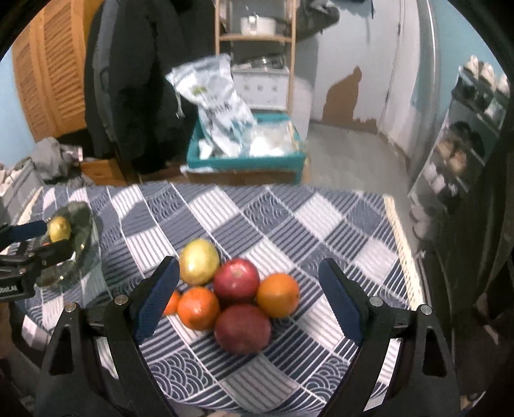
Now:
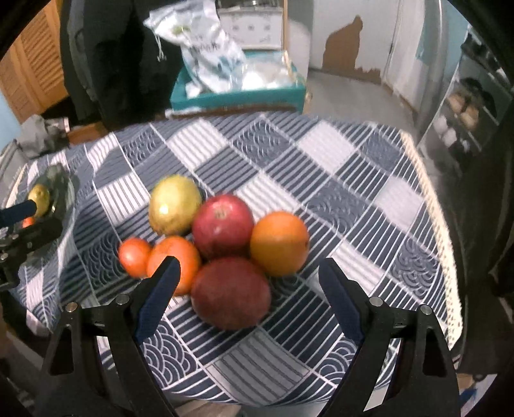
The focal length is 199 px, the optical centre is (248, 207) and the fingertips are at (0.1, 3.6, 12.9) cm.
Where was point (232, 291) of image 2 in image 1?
[244, 326]
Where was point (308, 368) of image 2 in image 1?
[297, 383]
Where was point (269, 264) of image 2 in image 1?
[270, 309]
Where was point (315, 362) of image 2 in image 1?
[303, 380]
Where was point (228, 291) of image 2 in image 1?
[241, 325]
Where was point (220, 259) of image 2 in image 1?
[235, 306]
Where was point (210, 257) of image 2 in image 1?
[228, 304]
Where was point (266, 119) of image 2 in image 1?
[271, 192]
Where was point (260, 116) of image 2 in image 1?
[266, 189]
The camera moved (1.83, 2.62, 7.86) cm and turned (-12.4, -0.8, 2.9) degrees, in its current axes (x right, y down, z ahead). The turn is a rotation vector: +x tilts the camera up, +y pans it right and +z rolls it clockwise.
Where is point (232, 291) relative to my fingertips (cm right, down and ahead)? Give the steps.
Same point in image 1: (244, 326)
Lens distortion: too large to triangulate
Depth ≈ 14.2 cm
Right of the camera ≈ -1.2 cm
Down from the camera ≈ 6.4 cm
From the fingertips = (right, down, depth) - fingertips = (-1.2, 6.4, 14.2) - (0.1, 3.6, 12.9) = (-1.3, 2.8, 1.3) cm
Between the fingers? no
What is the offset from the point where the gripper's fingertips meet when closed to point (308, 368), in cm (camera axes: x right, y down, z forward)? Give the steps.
Same point in image 1: (297, 383)
Lens distortion: too large to triangulate
Depth ≈ 13.8 cm
Right of the camera ≈ 5.8 cm
Down from the camera ≈ 15.5 cm
From the fingertips = (right, down, depth) - fingertips = (5.8, 15.5, 13.8) - (0.1, 3.6, 12.9) = (5.7, 11.9, 0.9) cm
Between the fingers? no
